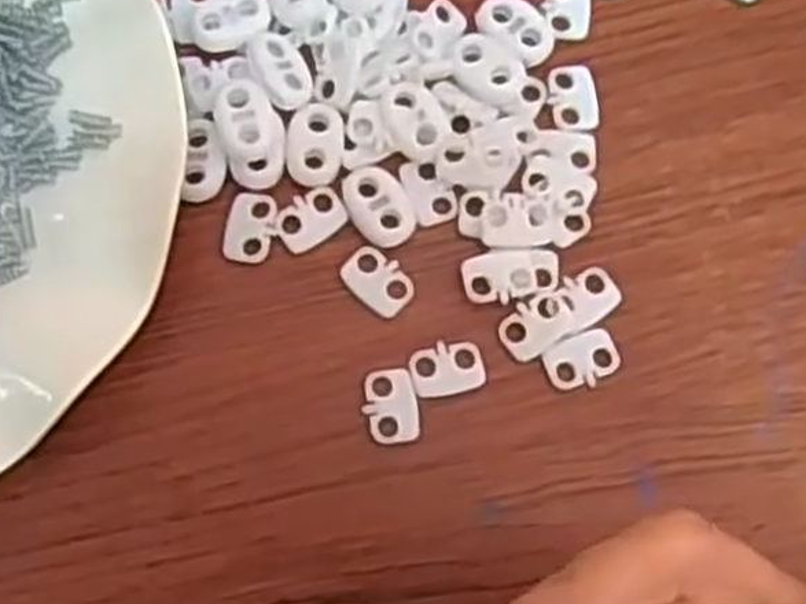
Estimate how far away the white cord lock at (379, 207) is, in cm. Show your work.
Endpoints: (358, 168), (397, 246)
Physical span ~ 2.3 cm
Apparent span = sqrt((397 - 358)**2 + (246 - 168)**2) = 87 px
Focal length ~ 1090 px
Distance from the camera = focal length * physical span / apparent span = 1090 * 2.3 / 87 = 28.8 cm
